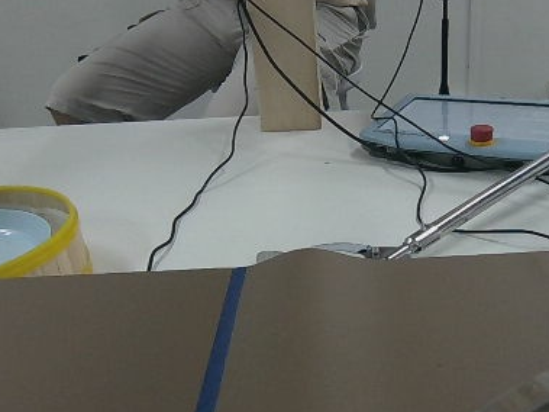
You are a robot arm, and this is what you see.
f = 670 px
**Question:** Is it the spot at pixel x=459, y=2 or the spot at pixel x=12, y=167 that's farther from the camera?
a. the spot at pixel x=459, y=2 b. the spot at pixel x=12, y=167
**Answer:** a

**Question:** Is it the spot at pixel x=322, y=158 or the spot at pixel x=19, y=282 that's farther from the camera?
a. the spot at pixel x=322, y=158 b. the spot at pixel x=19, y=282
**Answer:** a

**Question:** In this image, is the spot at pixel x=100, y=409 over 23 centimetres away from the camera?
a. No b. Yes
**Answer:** b

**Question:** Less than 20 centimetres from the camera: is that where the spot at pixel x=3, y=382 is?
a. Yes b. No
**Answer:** b

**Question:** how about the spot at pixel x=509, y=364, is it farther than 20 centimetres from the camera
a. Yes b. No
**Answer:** a

